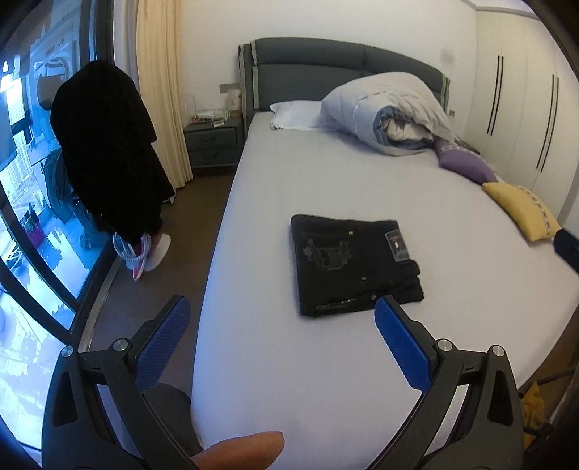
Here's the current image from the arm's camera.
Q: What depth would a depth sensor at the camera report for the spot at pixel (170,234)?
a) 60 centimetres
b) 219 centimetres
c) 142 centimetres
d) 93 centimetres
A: c) 142 centimetres
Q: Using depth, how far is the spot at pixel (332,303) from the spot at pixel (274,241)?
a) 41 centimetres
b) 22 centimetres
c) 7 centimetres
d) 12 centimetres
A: b) 22 centimetres
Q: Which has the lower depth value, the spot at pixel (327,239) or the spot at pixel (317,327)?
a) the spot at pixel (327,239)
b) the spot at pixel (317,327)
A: b) the spot at pixel (317,327)
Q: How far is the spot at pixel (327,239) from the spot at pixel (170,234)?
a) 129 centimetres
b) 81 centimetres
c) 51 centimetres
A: a) 129 centimetres
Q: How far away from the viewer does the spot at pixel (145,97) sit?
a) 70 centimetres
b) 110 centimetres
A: b) 110 centimetres
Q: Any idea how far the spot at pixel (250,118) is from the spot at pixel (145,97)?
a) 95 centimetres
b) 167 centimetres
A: a) 95 centimetres
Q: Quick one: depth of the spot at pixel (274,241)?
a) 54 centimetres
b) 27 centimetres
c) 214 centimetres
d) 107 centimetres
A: a) 54 centimetres
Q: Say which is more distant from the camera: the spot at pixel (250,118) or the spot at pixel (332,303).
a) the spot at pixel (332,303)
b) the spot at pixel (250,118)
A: b) the spot at pixel (250,118)
